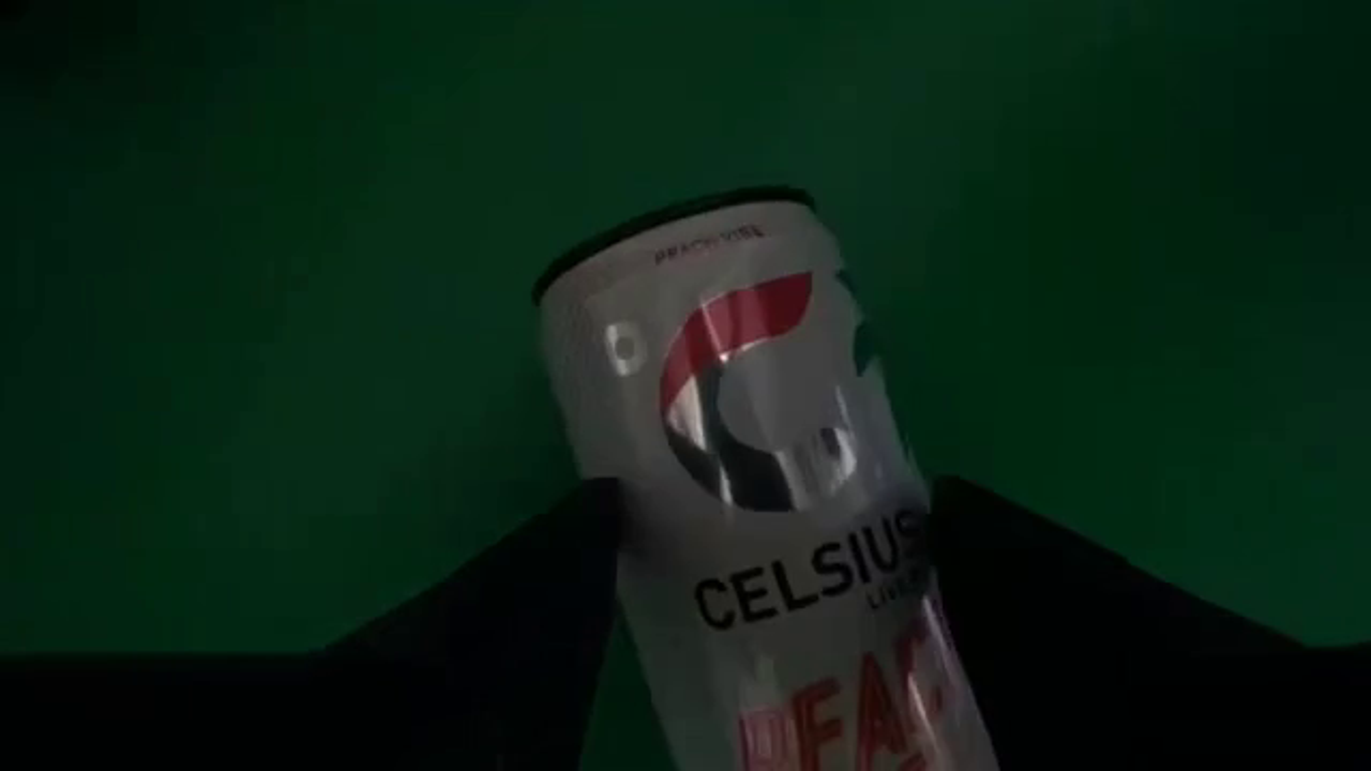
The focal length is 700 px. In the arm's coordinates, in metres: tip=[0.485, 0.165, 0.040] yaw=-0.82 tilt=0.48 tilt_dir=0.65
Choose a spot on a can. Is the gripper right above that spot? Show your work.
Can: pixel (752, 472)
Going straight down, the gripper lands at: (757, 507)
Error right in the picture ≈ -0.003 m
Error up in the picture ≈ 0.006 m
Picture right, in the arm's axes = (cos(yaw), sin(yaw)) = (cos(-0.82), sin(-0.82)) = (0.682, -0.731)
Picture up, in the arm's axes = (-sin(yaw), cos(yaw)) = (0.731, 0.682)
Move = error right * picture right + error up * picture up = -0.003 * (0.682, -0.731) + 0.006 * (0.731, 0.682) = (0.002, 0.006) m
Goal = tip + move = (0.485, 0.165) + (0.002, 0.006) = (0.487, 0.171) m
Distance to move = sqrt(0.002^2 + 0.006^2) = 0.006 m
Lined up (within 0.02 m)? 0.006 < 0.02, so yes
